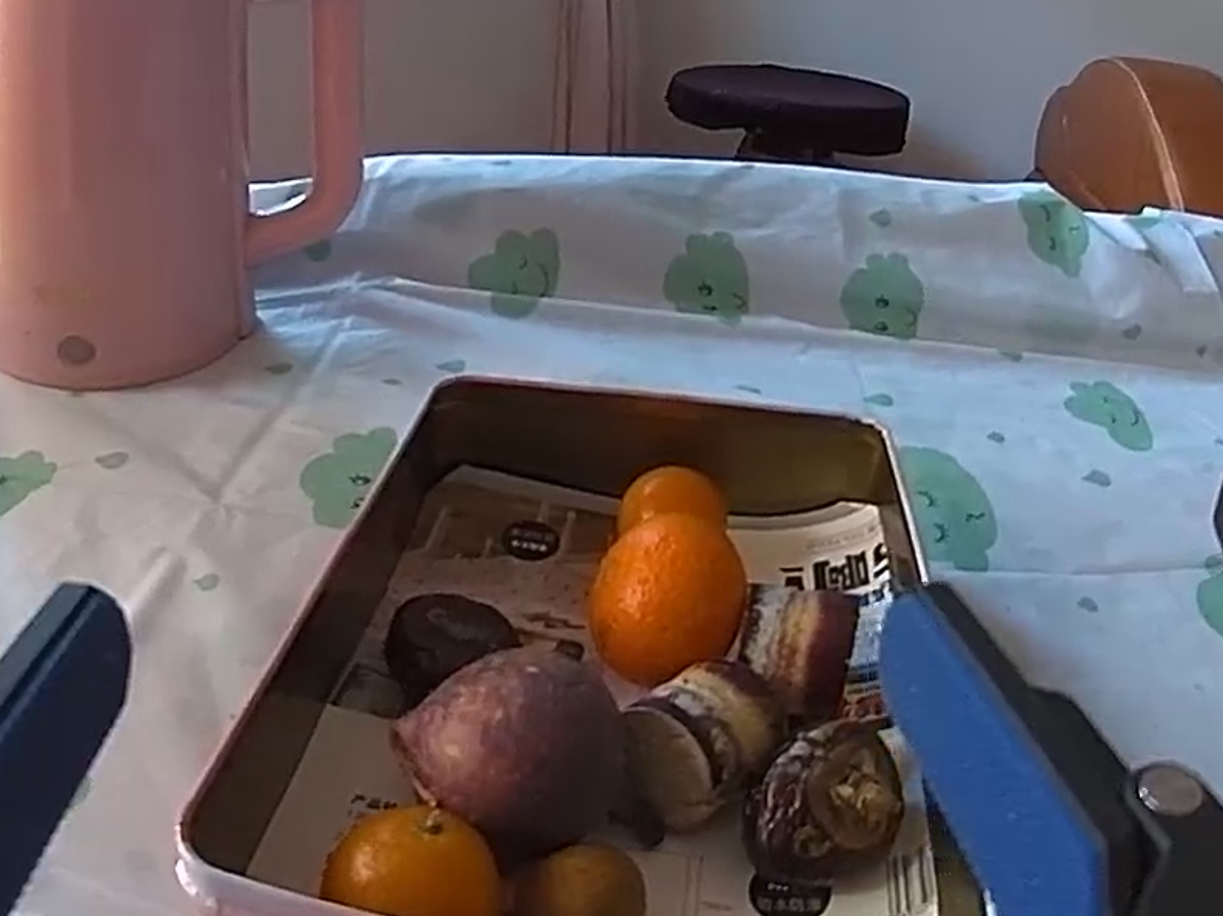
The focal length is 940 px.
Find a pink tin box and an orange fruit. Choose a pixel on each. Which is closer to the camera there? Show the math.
Pink tin box: at (496, 494), depth ≈ 31.8 cm
Orange fruit: at (667, 598), depth ≈ 22.6 cm
Depths: 22.6 < 31.8
Closer to the camera: orange fruit
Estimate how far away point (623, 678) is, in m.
0.238
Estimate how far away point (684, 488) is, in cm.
27.9
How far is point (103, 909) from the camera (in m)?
0.167
